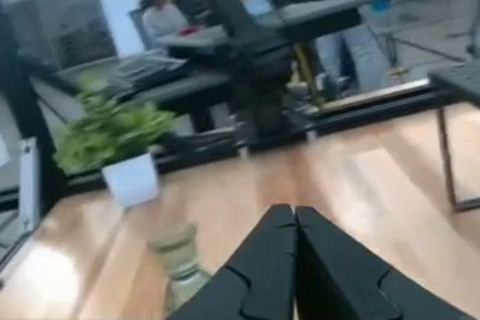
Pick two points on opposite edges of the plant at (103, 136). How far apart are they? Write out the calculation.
Physical size ≈ 10.6 cm
Endpoints: (67, 129), (150, 147)
Size in the image = √((150 - 67)² + (147 - 129)²) = 85 px
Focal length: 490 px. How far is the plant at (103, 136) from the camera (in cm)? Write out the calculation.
Depth = focal length · physical size / size in the image = 490 · 10.6 / 85 = 61.1 cm
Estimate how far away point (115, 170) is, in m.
0.640
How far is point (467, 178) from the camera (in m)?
0.517
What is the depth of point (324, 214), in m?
0.523
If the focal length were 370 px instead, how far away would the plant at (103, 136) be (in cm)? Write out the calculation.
Depth = focal length · physical size / size in the image = 370 · 10.6 / 85 = 46.1 cm
